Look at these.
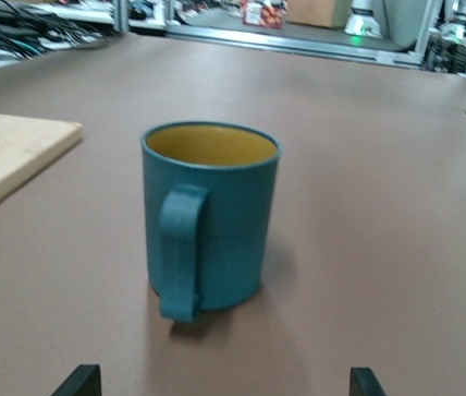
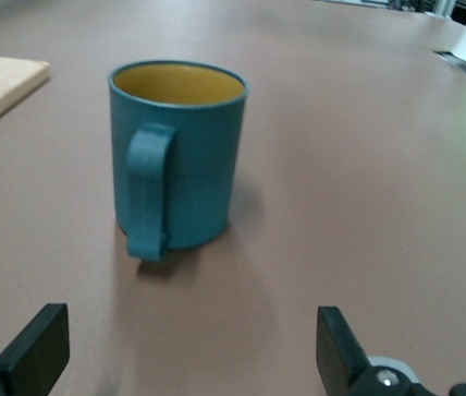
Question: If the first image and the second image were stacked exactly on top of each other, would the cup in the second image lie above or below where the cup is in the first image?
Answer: above

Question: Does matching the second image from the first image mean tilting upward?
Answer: no

